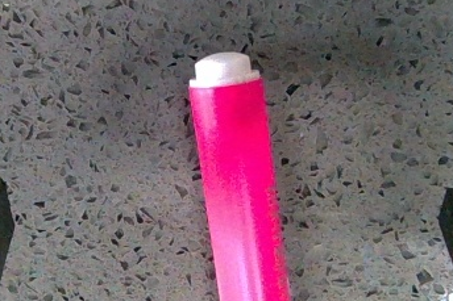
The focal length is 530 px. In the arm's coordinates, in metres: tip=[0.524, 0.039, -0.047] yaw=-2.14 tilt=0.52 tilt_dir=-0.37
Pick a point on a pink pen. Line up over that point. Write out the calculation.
Pink pen: at (242, 218)
Going straight down, the gripper lands at: (216, 189)
Offset right in the picture ≈ 0.005 m
Offset up in the picture ≈ -0.006 m
Picture right, in the arm's axes = (cos(yaw), sin(yaw)) = (cos(-2.14), sin(-2.14)) = (-0.539, -0.842)
Picture up, in the arm's axes = (-sin(yaw), cos(yaw)) = (0.842, -0.539)
Move = offset right * picture right + offset up * picture up = 0.005 * (-0.539, -0.842) + (-0.006) * (0.842, -0.539) = (-0.008, -0.001) m
Target = tip + move = (0.524, 0.039) + (-0.008, -0.001) = (0.516, 0.038) m
Length of the move = sqrt((-0.008)^2 + (-0.001)^2) = 0.008 m
Lined up already (within 0.02 m)? 0.008 < 0.02, so yes
